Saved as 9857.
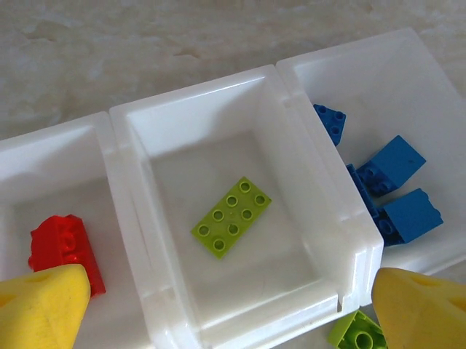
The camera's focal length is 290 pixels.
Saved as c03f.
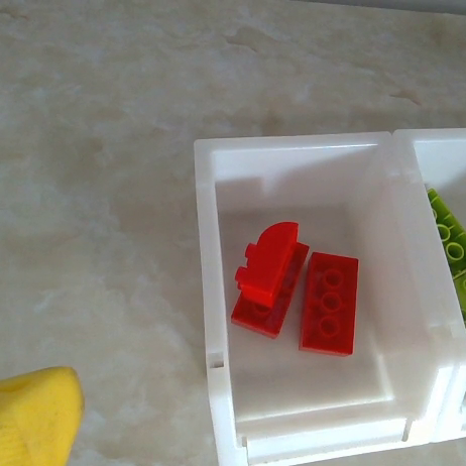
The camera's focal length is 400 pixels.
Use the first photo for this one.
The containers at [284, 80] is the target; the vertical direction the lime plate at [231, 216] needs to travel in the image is up.
